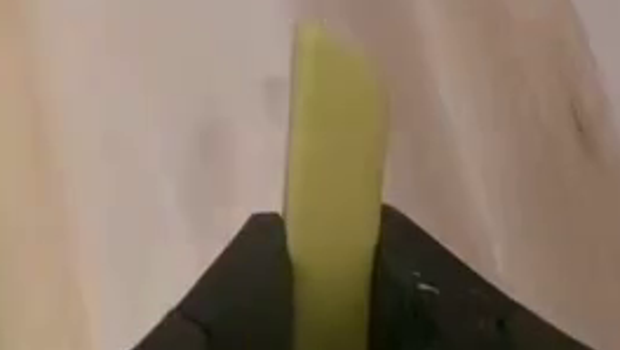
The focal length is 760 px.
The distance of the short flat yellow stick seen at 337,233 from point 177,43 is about 17.4 centimeters.
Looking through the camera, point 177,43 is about 25.2 centimeters away.
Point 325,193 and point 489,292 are 2.3 centimeters apart.
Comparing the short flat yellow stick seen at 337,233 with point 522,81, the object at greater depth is point 522,81.
